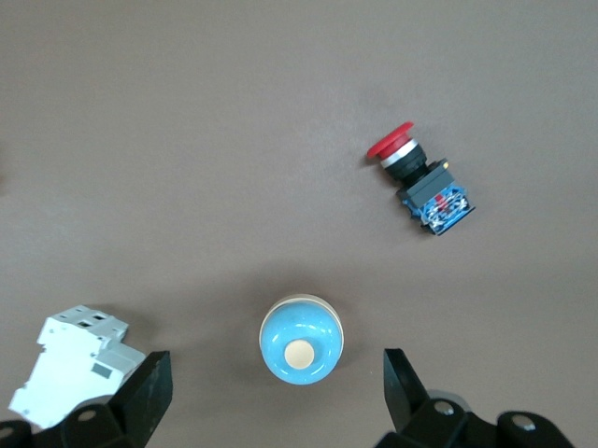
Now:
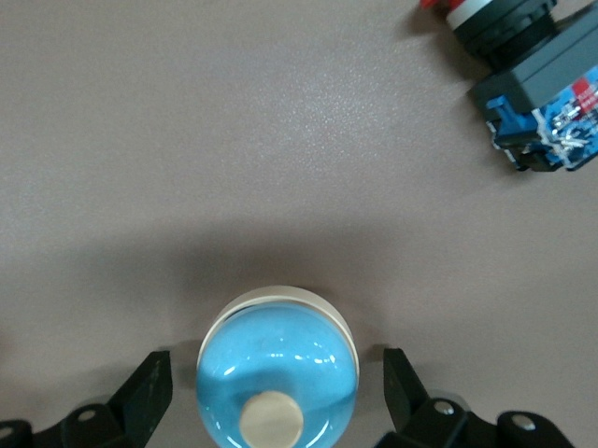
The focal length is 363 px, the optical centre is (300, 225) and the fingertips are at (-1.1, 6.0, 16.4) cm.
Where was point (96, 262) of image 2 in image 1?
[206, 283]
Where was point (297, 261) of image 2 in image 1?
[310, 281]
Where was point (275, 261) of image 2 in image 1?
[298, 281]
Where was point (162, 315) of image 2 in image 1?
[239, 310]
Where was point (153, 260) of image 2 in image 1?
[235, 281]
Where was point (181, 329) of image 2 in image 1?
[249, 318]
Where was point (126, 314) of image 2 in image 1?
[220, 310]
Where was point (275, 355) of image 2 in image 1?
[300, 325]
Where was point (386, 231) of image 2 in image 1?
[357, 264]
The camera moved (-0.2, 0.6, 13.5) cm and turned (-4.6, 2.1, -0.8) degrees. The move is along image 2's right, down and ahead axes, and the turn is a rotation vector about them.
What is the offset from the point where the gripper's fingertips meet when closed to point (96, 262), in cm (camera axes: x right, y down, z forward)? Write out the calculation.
Match in image 1: (206, 283)
Lens distortion: small
With the camera's turn undone = (206, 283) rotated by (4.6, -2.1, 0.8) degrees = (192, 252)
Disparity in x = 192 - 96 = 96 px
Pixels from centre = 192 - 300 = -108 px
Depth = (focal length * move right - pixels from centre * move ahead) / disparity = (363 * (-0.2) - (-108) * 13.5) / 96 = (-72.6 - (-1458)) / 96 = 1385.4 / 96 = 14.4 cm
Right of the camera = (x - centre x) * depth / focal length = (96 - 300) * 14.4 / 363 = -8.1 cm
Down from the camera = (y - centre y) * depth / focal length = (262 - 225) * 14.4 / 363 = 1.5 cm
From the fingertips = (right, down, depth) - fingertips = (-8.1, 1.5, 14.4) - (-1.1, 6.0, 16.4) = (-7.0, -4.5, -2.0) cm
Between the fingers? no
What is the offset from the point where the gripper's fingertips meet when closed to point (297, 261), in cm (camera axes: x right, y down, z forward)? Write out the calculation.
Match in image 1: (310, 281)
Lens distortion: small, but the shift is too small to rely on once the turn is undone
Depth: about 14.7 cm
Right of the camera = (x - centre x) * depth / focal length = (297 - 300) * 14.7 / 363 = -0.1 cm
Down from the camera = (y - centre y) * depth / focal length = (261 - 225) * 14.7 / 363 = 1.5 cm
From the fingertips = (right, down, depth) - fingertips = (-0.1, 1.5, 14.7) - (-1.1, 6.0, 16.4) = (1.0, -4.5, -1.7) cm
Between the fingers? no
